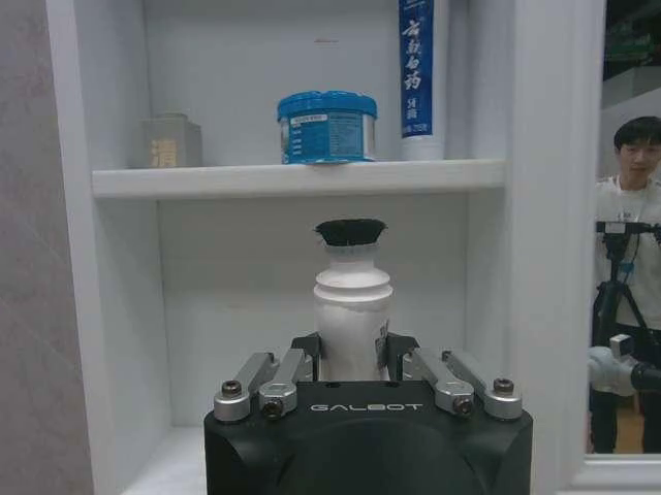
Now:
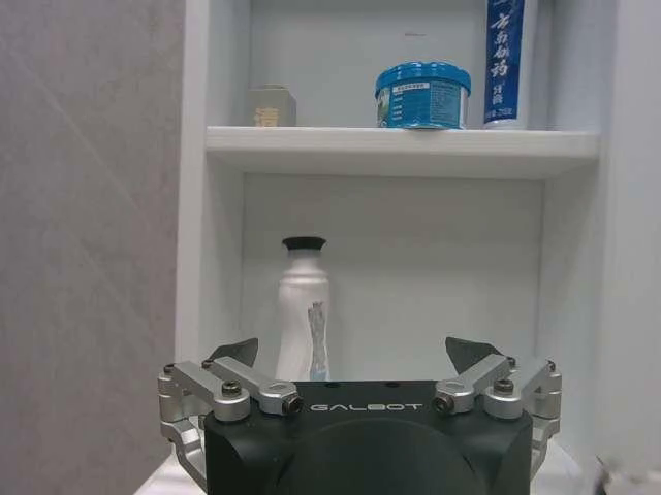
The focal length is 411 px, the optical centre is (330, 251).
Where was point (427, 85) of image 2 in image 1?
[324, 117]
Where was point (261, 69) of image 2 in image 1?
[162, 87]
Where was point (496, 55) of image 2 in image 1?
[408, 66]
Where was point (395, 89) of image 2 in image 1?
[292, 121]
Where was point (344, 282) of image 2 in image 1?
[272, 307]
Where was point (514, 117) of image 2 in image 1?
[430, 133]
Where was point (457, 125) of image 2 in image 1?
[360, 156]
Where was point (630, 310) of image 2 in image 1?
[539, 341]
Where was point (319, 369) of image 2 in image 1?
hidden
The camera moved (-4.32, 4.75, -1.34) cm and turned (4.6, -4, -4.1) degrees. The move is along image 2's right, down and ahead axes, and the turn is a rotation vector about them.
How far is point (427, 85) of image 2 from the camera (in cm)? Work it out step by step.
Same point in image 1: (324, 117)
Lens distortion: small
Corrected for the turn = (324, 117) rotated by (-4.6, 4, 4.1) degrees = (361, 153)
Parallax in y = 153 - 85 = 68 px
Pixels from centre = 153 - 251 = -98 px
Depth = (focal length × move down - pixels from centre × move ahead) / parallax = (411 × 4.75 - (-98) × (-1.34)) / 68 = (1952.25 - 131.32) / 68 = 1820.93 / 68 = 26.8 cm
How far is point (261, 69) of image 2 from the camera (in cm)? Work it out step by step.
Same point in image 1: (162, 87)
Lens distortion: small
Corrected for the turn = (162, 87) rotated by (-4.6, 4, 4.1) degrees = (209, 118)
Parallax in x = 209 - 261 = -52 px
Pixels from centre = 209 - 330 = -121 px
Depth = (focal length × move right - pixels from centre × move ahead) / parallax = (411 × (-4.32) - (-121) × (-1.34)) / (-52) = (-1775.52 - 162.14) / (-52) = -1937.66 / (-52) = 37.3 cm
